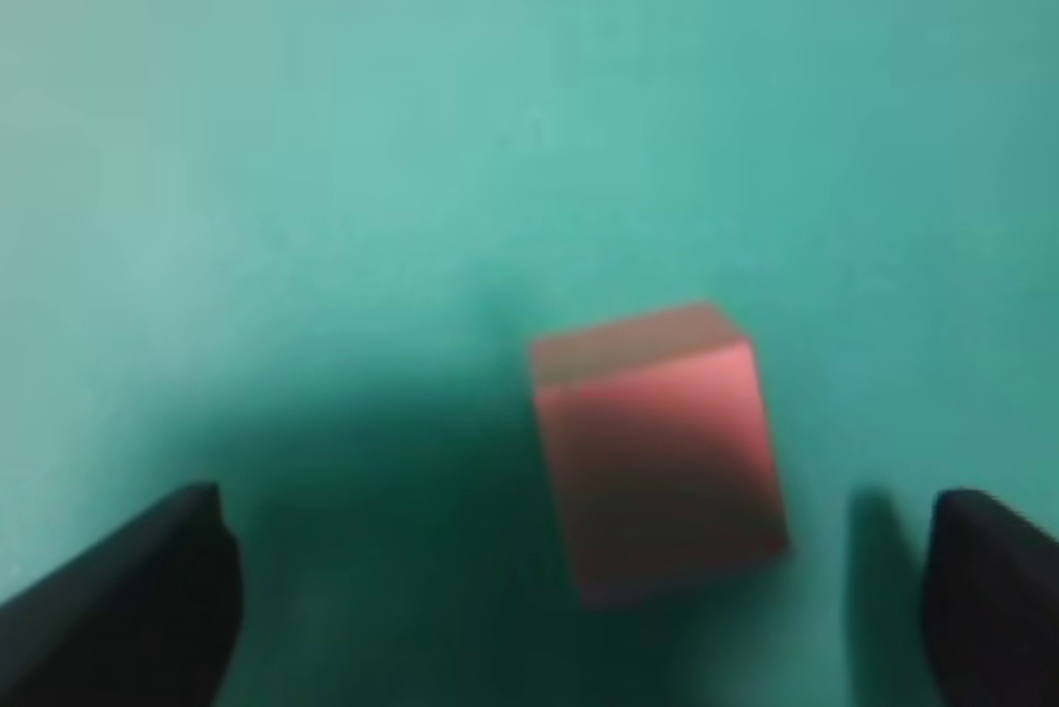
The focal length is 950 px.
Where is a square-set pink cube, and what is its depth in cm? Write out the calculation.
Position in the image: (651, 409)
Edge pixels: (631, 320), (688, 581)
Span in the image = sqrt((688 - 631)^2 + (581 - 320)^2) = 267 px
True span ≈ 3.8 cm
Distance from the camera = focal length * true span / span in the image = 950 * 3.8 / 267 = 13.5 cm
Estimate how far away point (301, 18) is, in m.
0.14
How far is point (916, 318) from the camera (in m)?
0.15
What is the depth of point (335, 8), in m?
0.14
